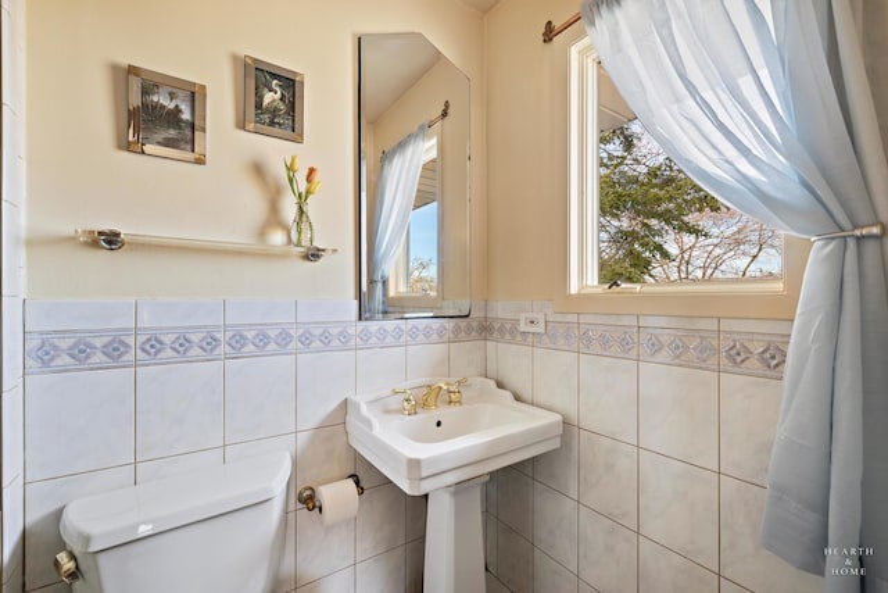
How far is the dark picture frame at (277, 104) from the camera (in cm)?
116.8
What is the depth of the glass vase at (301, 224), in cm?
118.8
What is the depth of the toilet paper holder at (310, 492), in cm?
118.8
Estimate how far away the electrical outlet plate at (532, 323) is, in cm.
143.0
